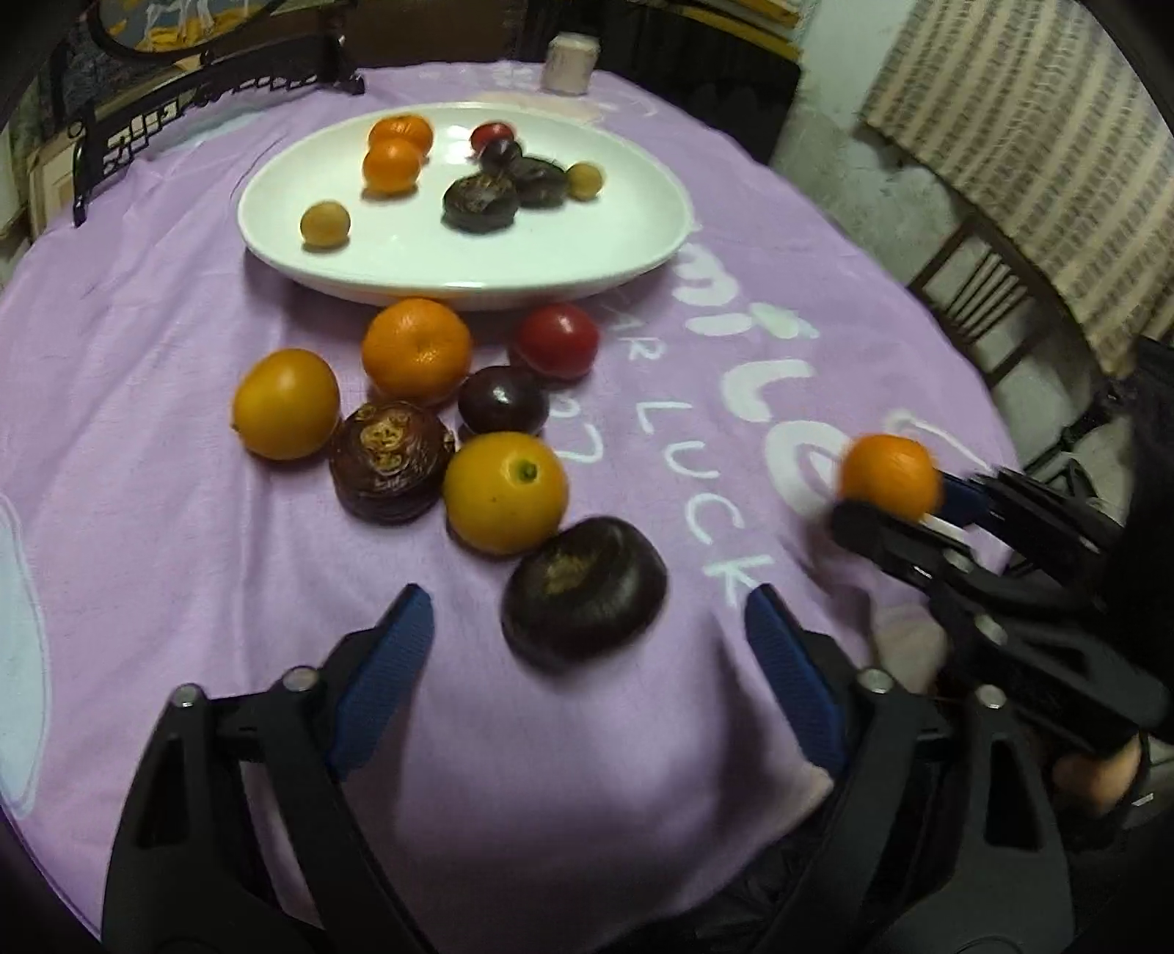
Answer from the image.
<question>If crop_x is updated from the dark purple fruit at x=585, y=591's center x to the brown fruit at x=389, y=470's center x, does the crop move toward the right or left?</question>
<answer>left</answer>
<question>Comparing closeness to the camera, which of these claims is a mistake: the dark purple fruit at x=585, y=591 is nearer or the red tomato at x=555, y=340 is nearer?</question>
<answer>the red tomato is nearer</answer>
<question>If the arm picks up objects in order from the left of the image to the right, which does it grab first, the brown fruit at x=389, y=470 or the dark purple fruit at x=585, y=591?</question>
<answer>the brown fruit</answer>
<question>Relative to the dark purple fruit at x=585, y=591, does the red tomato at x=555, y=340 belong to the background or the foreground of the shot?</question>
<answer>the background</answer>
